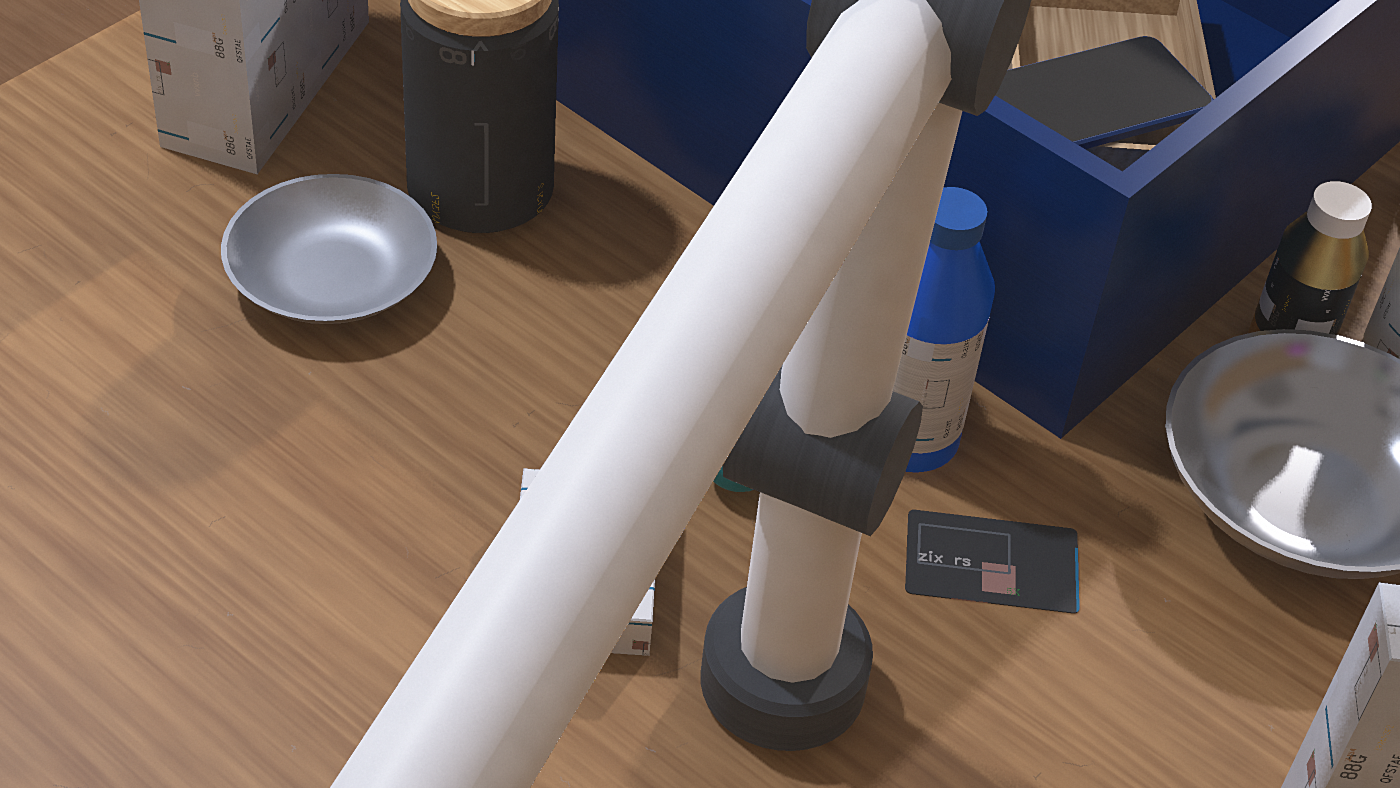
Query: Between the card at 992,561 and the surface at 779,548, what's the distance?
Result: 19.8 cm.
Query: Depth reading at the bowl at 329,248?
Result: 120.9 cm.
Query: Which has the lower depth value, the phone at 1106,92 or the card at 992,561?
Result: The card.
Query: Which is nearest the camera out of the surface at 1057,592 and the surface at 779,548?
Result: The surface at 779,548.
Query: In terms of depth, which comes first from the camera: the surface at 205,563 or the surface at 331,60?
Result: The surface at 205,563.
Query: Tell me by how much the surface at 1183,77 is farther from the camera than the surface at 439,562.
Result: 21.5 cm.
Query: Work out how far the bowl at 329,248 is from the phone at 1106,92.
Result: 45.3 cm.
